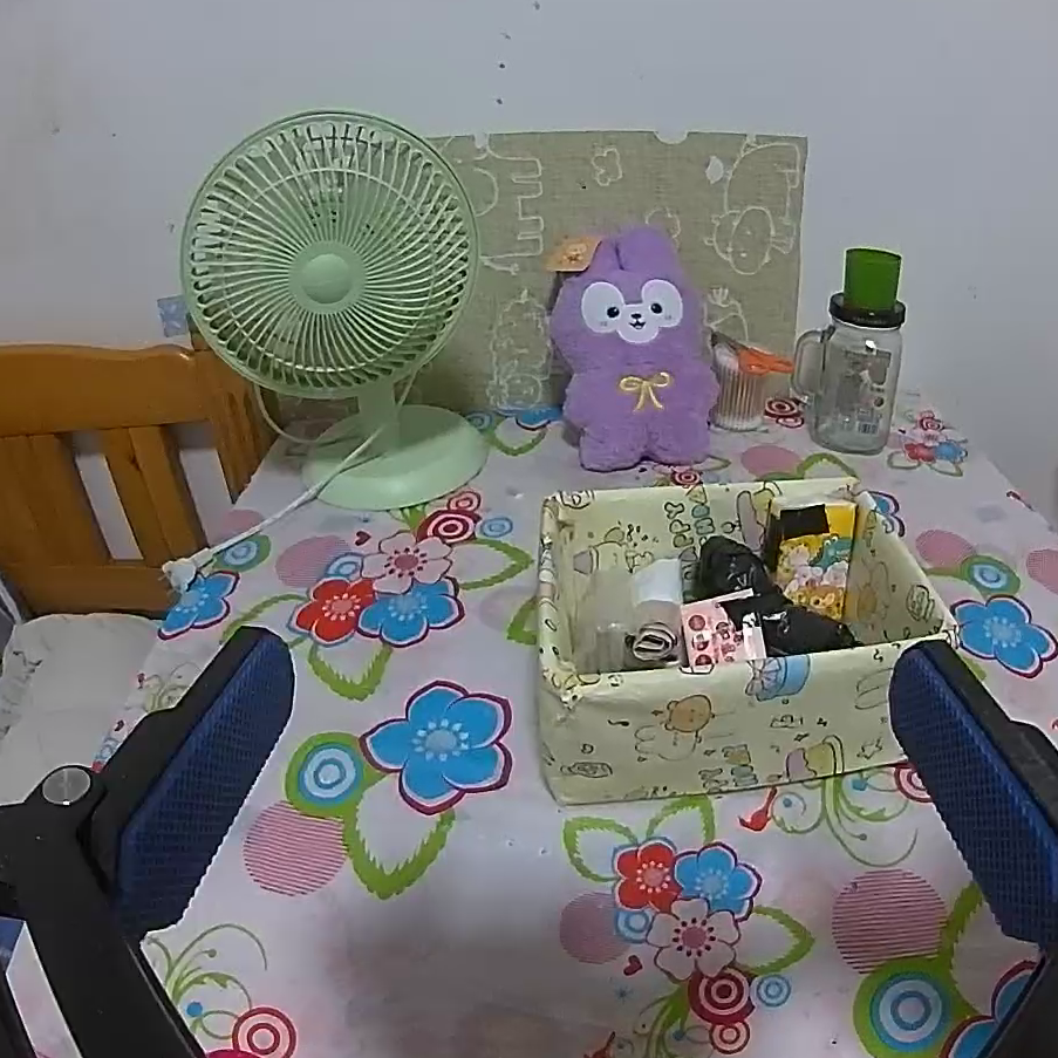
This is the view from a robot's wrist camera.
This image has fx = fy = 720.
| the wooden chair distance from viewpoint | 27.3 inches. |
| the table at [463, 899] distance from viewpoint | 11.0 inches. |
| the purple plush toy distance from viewpoint | 24.5 inches. |
| the green desk fan distance from viewpoint | 18.3 inches. |
| the pale fabric box distance from viewpoint | 11.7 inches. |
| max dimension of the purple plush toy | 8.6 inches. |
